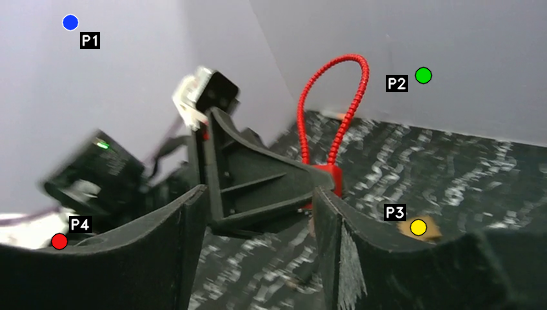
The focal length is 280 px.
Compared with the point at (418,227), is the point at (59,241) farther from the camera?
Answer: No.
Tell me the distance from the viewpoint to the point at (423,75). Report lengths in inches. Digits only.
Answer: 24.8
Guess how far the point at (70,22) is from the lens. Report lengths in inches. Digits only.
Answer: 23.3
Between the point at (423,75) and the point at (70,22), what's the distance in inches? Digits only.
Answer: 30.8
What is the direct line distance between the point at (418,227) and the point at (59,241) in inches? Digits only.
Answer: 20.8
